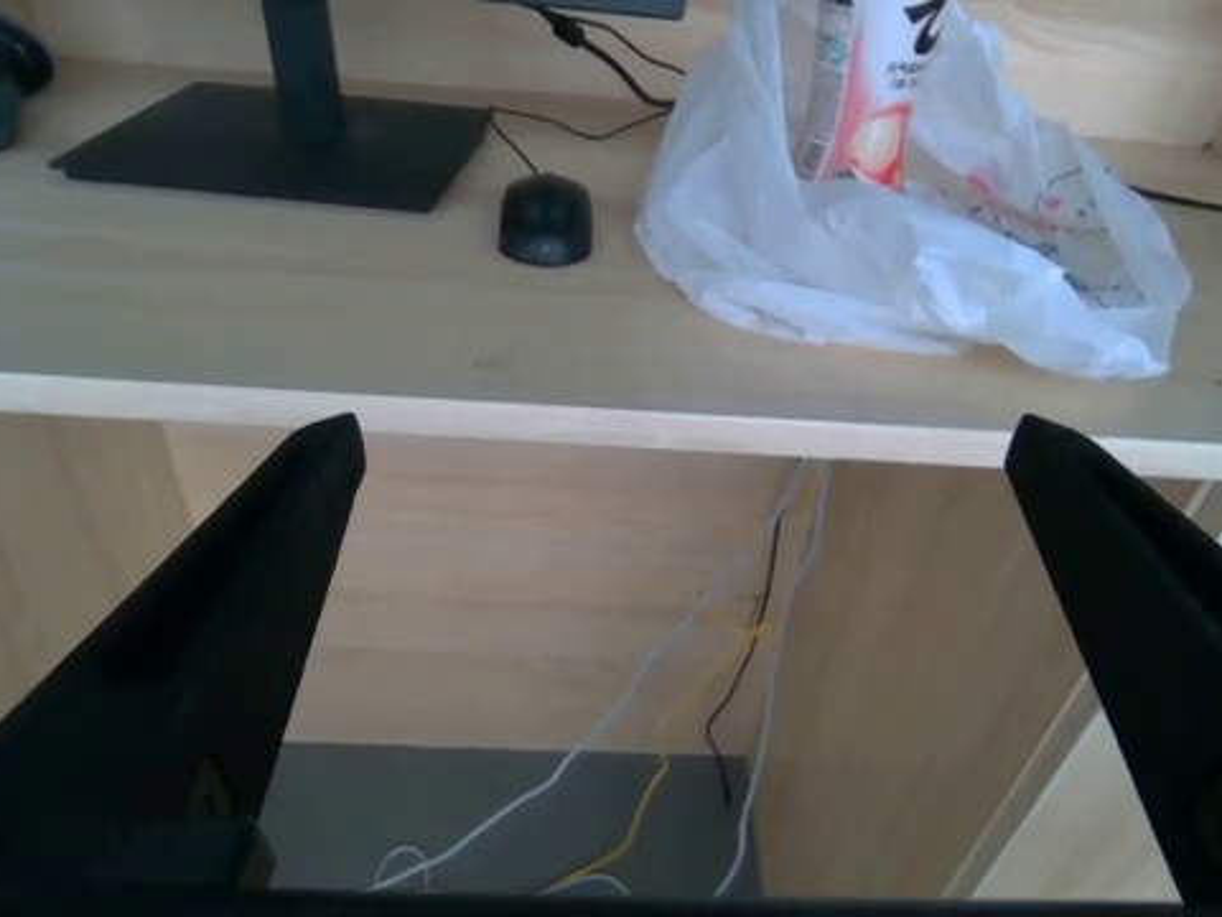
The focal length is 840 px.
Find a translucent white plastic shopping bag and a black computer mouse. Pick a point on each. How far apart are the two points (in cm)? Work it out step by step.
Translucent white plastic shopping bag: at (1019, 258), depth ≈ 34.1 cm
Black computer mouse: at (548, 202), depth ≈ 46.0 cm
Difference in the image plane ≈ 21.3 cm
Depth difference = 46.0 - 34.1 = 11.9 cm
Total distance = √(difference in the image plane² + depth difference²) = √(21.3² + 11.9²) = 24.4 cm
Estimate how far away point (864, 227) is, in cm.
36.7
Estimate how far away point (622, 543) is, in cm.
104.9
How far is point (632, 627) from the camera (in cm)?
114.3
